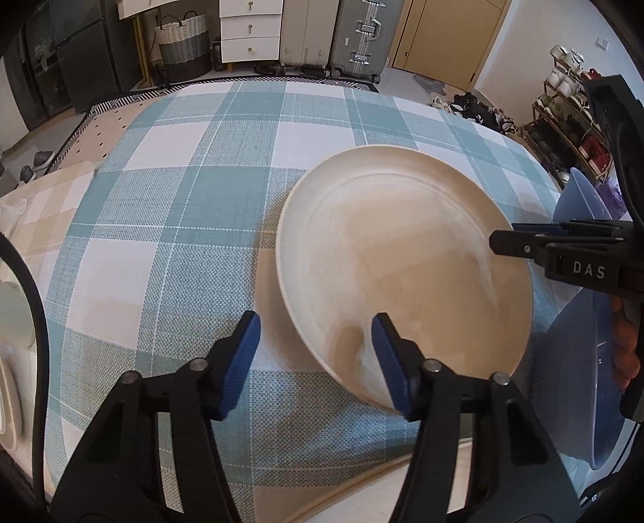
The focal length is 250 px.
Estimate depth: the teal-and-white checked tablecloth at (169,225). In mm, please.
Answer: around 184 millimetres
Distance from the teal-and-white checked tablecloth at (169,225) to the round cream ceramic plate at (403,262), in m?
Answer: around 0.197 metres
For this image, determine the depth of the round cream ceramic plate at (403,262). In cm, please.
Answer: around 18.8 centimetres
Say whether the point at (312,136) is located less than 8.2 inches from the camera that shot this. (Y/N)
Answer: N
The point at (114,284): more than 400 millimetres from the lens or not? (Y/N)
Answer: N
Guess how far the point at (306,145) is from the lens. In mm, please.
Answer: around 254 millimetres
